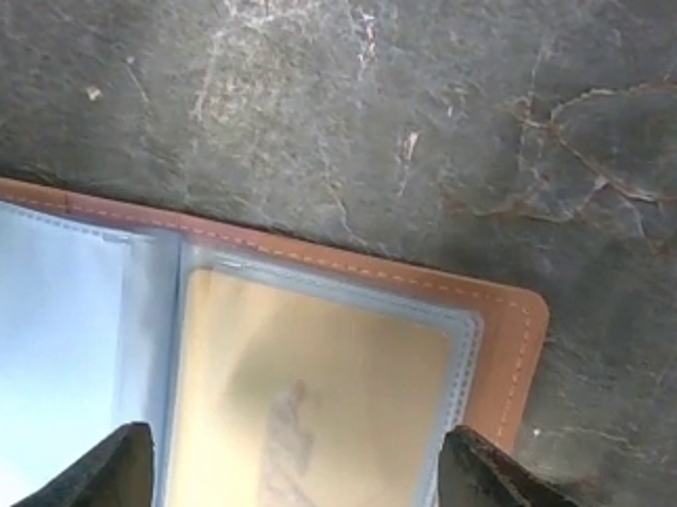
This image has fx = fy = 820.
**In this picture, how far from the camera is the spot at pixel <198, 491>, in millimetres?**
approximately 181 millimetres

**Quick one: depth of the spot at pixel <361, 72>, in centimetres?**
approximately 15.7 centimetres

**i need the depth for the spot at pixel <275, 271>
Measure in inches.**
approximately 6.5 inches

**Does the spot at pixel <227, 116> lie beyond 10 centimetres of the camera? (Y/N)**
Y

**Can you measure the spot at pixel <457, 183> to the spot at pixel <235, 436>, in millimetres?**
approximately 72 millimetres

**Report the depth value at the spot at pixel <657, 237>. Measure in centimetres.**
approximately 15.2 centimetres

